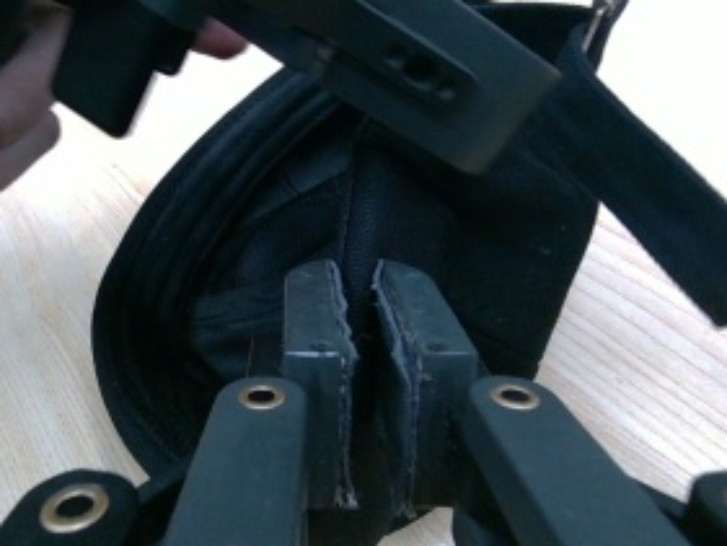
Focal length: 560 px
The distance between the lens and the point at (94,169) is 10.7 inches.
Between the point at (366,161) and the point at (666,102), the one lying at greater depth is the point at (666,102).
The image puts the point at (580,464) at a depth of 2.4 inches.
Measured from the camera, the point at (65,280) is 8.8 inches away.
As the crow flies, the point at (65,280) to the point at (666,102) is 11.6 inches.
